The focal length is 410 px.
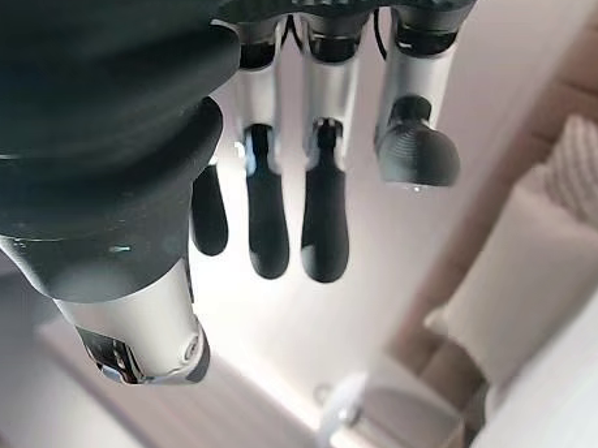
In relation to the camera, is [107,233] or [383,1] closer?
[107,233]

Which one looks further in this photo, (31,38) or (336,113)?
(336,113)

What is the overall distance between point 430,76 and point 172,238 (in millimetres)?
96

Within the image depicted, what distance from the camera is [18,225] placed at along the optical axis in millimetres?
59

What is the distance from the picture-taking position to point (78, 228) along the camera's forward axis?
64mm

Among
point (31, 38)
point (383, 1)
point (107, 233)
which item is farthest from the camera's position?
point (383, 1)

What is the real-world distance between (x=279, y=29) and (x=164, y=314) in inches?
3.39

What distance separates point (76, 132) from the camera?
0.167ft

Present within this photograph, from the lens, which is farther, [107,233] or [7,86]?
[107,233]

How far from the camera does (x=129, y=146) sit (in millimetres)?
61

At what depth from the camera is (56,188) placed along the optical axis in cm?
6.0

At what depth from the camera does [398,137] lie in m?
0.134

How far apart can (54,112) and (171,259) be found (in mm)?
41

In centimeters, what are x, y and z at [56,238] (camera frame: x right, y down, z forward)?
(-4.0, 0.2, 6.4)

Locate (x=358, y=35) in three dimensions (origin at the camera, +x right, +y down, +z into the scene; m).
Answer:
(0.017, -0.054, 0.126)

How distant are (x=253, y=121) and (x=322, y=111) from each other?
0.91 inches

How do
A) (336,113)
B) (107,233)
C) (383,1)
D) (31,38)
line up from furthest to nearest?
(336,113)
(383,1)
(107,233)
(31,38)

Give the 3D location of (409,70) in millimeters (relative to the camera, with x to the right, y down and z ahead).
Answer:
(32, -45, 130)

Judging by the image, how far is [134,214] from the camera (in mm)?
66

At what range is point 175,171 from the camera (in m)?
0.067

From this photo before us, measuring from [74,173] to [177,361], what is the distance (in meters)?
0.060

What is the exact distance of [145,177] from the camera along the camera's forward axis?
0.064 metres
